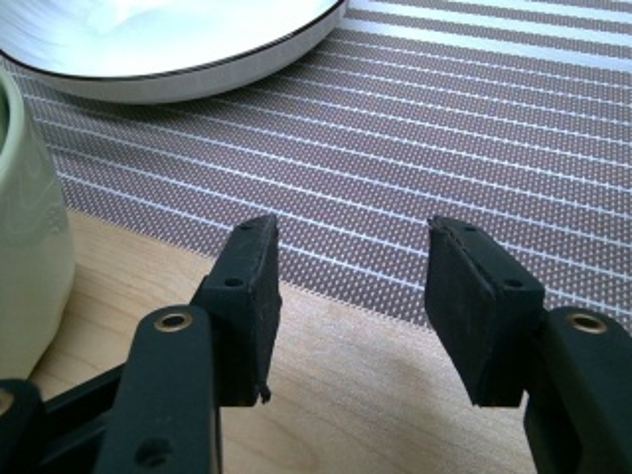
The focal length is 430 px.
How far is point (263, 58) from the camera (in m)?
0.17
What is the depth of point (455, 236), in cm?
9.1
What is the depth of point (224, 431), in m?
0.11
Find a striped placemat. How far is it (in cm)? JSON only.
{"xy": [469, 111], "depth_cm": 18.2}
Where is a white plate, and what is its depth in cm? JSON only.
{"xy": [135, 52], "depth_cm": 21.6}
